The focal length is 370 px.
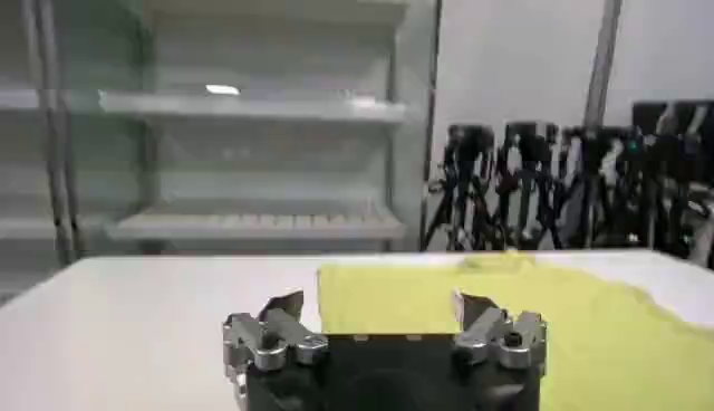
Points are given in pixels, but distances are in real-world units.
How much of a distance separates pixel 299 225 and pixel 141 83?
2.680 ft

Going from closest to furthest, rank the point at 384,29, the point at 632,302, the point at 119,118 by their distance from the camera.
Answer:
the point at 632,302
the point at 119,118
the point at 384,29

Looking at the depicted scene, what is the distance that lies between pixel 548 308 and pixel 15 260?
132.9 centimetres

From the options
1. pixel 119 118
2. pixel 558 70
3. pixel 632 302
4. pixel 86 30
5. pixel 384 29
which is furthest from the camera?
pixel 558 70

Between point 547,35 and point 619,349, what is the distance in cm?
175.0

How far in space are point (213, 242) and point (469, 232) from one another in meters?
0.972

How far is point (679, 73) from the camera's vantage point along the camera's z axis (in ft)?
6.157

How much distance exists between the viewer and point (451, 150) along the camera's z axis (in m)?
1.403

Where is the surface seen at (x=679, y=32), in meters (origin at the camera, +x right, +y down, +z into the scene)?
(1.609, -0.886, 1.834)

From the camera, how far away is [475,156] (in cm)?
126.2

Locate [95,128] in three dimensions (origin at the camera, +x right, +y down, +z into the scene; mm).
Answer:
(-753, -233, 1045)

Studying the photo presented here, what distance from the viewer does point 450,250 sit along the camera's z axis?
132.7 centimetres

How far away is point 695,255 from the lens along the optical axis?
4.624 feet

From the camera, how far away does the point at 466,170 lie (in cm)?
131.0

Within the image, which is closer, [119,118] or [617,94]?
[119,118]

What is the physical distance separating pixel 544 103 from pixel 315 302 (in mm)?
1741

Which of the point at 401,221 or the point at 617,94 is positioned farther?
the point at 617,94

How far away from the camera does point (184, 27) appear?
53.40 inches

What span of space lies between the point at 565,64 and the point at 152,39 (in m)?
1.831

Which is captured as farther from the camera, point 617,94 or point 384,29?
point 617,94

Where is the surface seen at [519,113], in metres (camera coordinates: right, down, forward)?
(0.790, -0.475, 1.798)

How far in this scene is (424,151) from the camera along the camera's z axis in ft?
3.448

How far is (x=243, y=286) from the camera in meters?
0.584
